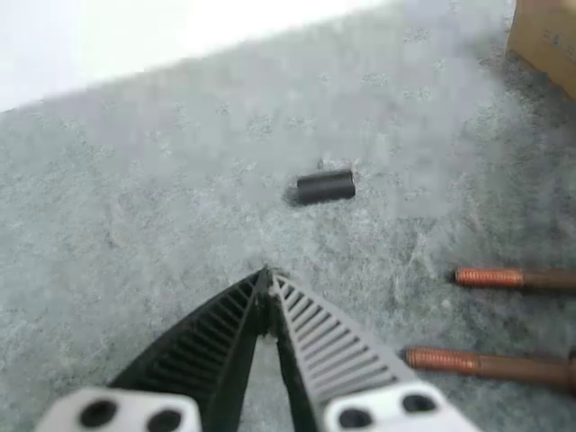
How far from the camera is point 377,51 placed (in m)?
0.354

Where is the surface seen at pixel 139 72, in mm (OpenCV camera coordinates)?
(-150, -144, 409)

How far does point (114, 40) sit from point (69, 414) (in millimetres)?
393

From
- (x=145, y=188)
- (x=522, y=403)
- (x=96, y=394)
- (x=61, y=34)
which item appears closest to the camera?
(x=96, y=394)

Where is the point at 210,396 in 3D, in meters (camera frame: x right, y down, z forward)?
(-0.015, 0.036, 0.080)

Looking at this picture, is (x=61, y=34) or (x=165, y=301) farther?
(x=61, y=34)

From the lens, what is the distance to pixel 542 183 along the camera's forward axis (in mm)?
232

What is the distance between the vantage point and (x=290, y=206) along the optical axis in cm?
25.6

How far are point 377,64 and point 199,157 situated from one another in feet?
0.551

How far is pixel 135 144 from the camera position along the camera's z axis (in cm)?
33.1

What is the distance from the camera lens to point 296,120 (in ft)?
1.025

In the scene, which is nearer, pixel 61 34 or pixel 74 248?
pixel 74 248

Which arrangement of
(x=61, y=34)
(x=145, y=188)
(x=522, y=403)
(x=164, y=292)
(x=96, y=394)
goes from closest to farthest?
(x=96, y=394) < (x=522, y=403) < (x=164, y=292) < (x=145, y=188) < (x=61, y=34)

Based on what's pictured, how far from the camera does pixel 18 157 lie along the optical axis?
350 millimetres

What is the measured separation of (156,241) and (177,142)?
9.8 cm

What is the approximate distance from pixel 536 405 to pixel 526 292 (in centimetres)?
5.2

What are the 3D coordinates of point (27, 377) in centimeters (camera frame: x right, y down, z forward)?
(-13.6, 8.4, 21.1)

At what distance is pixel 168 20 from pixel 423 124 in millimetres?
258

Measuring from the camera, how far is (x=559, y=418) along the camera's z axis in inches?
6.19

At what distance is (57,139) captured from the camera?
0.357 m

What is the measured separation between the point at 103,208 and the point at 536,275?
0.267 meters

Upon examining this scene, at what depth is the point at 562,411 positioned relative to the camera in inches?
6.25

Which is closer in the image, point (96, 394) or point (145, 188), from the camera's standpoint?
point (96, 394)
